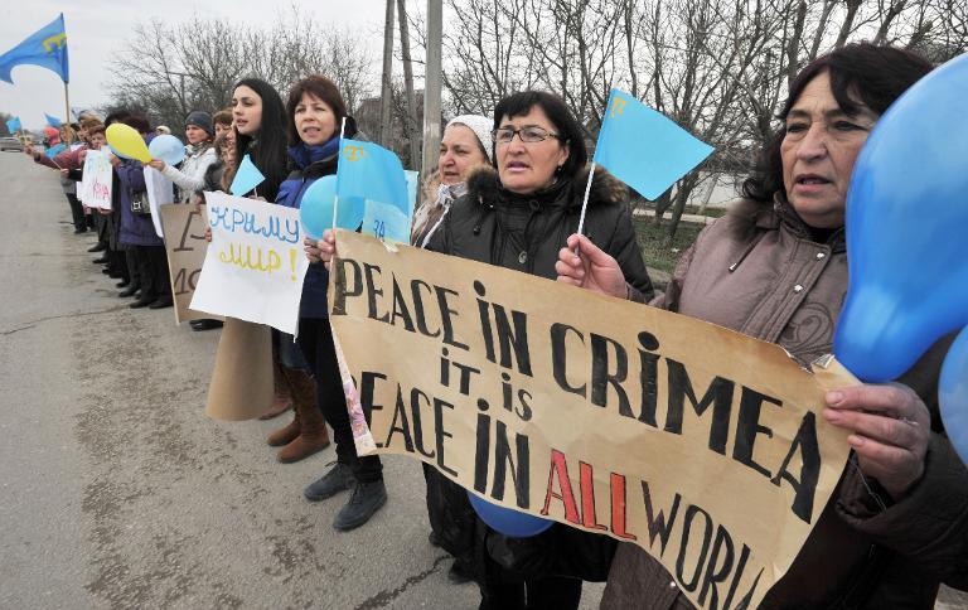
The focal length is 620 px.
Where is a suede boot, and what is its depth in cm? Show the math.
Location: (305, 417)
Edge pixels: (301, 371), (306, 456)
Apparent span = sqrt((306 - 301)^2 + (456 - 371)^2) = 85 px
Physical span ≈ 29.0 cm
Depth = focal length * physical span / apparent span = 620 * 29.0 / 85 = 211.5 cm
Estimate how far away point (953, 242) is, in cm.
66.1
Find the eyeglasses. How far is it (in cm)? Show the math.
Location: (523, 134)
Edge pixels: (490, 135), (558, 135)
Apparent span = 558 - 490 = 68 px
Physical span ≈ 14.1 cm
Depth = focal length * physical span / apparent span = 620 * 14.1 / 68 = 128.6 cm
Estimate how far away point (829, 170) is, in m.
0.862
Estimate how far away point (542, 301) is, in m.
0.944
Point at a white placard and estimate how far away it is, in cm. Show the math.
Location: (252, 262)
Edge pixels: (242, 198), (262, 323)
Apparent span = sqrt((262 - 242)^2 + (323 - 198)^2) = 127 px
Physical span ≈ 36.7 cm
Depth = focal length * physical span / apparent span = 620 * 36.7 / 127 = 179.2 cm
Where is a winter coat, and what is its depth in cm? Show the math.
Location: (536, 255)
Edge pixels: (517, 576), (540, 190)
Apparent span = sqrt((540 - 517)^2 + (576 - 190)^2) = 387 px
Physical span ≈ 79.3 cm
Depth = focal length * physical span / apparent span = 620 * 79.3 / 387 = 127.0 cm
